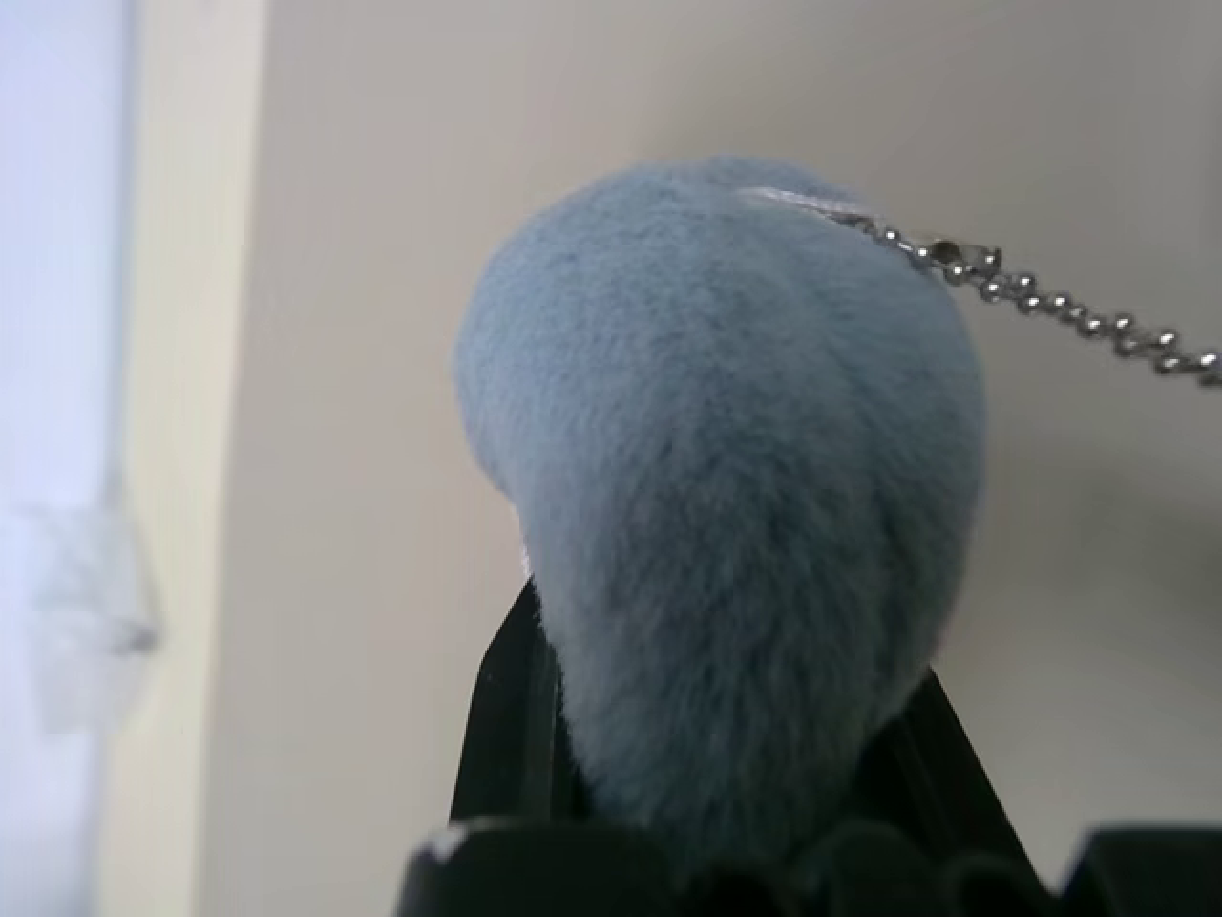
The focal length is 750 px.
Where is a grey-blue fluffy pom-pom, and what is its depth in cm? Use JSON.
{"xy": [736, 478], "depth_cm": 5.6}
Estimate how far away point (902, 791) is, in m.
0.061
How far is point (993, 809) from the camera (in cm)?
6.2
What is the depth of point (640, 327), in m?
0.060
